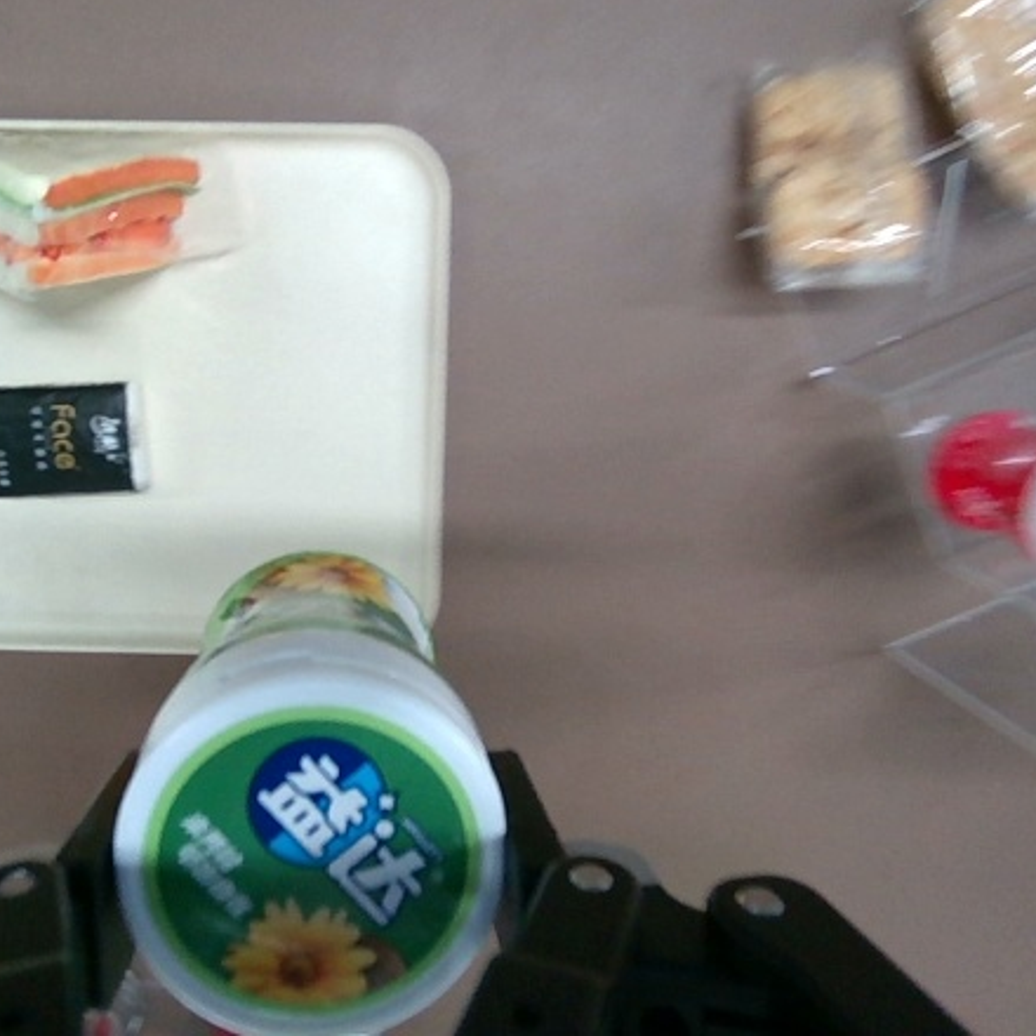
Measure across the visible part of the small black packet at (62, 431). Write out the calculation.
Actual span ~ 5.1 cm
Opposite edges: (61, 387), (65, 493)
Apparent span = sqrt((65 - 61)**2 + (493 - 387)**2) = 106 px
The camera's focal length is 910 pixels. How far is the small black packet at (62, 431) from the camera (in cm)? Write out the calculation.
Distance = focal length * actual span / apparent span = 910 * 5.1 / 106 = 43.8 cm
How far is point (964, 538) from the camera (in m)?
0.474
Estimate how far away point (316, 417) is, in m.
0.463
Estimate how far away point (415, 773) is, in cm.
12.3
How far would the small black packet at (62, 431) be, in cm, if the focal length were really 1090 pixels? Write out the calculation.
Distance = focal length * actual span / apparent span = 1090 * 5.1 / 106 = 52.4 cm
